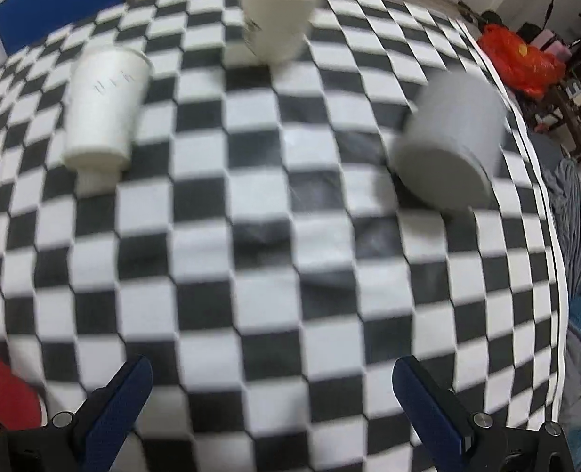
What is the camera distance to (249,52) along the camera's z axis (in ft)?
0.82

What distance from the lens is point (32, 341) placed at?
6.32 inches

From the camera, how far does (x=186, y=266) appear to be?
7.68 inches

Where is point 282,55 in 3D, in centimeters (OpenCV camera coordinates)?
(-0.4, -16.9, 23.3)

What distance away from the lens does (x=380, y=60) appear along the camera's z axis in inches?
10.69

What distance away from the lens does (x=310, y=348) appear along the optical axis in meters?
0.19

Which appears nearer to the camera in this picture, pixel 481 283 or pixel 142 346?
pixel 142 346

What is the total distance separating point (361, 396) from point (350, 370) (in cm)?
2.4

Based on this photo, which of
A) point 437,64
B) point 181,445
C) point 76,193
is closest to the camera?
point 181,445

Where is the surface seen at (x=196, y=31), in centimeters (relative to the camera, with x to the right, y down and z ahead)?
(-9.7, -23.2, 25.2)

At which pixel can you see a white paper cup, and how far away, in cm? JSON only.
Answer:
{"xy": [104, 105], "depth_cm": 15.9}

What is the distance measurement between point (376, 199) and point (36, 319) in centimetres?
30.2

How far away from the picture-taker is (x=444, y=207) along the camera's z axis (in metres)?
0.22

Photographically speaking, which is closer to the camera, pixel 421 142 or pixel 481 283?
pixel 421 142

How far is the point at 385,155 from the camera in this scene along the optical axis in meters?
0.24

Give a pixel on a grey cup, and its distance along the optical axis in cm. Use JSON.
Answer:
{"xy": [453, 139], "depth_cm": 16.5}

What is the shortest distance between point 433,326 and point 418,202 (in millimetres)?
104

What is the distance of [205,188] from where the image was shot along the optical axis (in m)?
0.21

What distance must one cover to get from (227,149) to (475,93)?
20.6 cm
